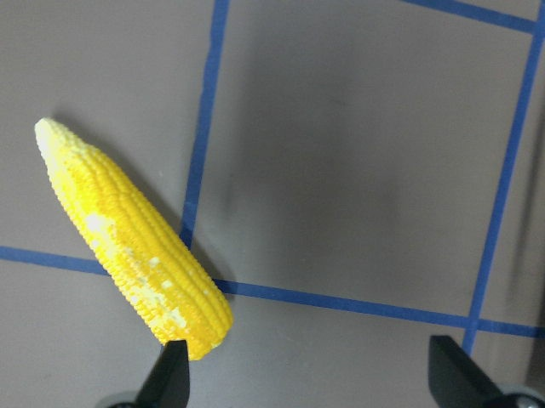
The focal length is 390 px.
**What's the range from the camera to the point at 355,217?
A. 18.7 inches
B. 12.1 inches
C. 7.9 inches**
B

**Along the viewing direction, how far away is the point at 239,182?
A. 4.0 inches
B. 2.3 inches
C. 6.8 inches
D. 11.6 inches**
D

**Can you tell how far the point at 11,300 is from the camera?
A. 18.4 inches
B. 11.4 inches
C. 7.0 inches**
B

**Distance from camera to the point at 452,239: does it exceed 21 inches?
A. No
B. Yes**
A

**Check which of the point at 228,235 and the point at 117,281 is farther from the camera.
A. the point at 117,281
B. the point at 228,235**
B

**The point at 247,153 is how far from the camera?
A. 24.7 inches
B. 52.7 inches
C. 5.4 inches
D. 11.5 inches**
D

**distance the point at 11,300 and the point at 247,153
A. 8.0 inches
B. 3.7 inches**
A

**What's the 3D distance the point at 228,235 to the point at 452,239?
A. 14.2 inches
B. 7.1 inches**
B

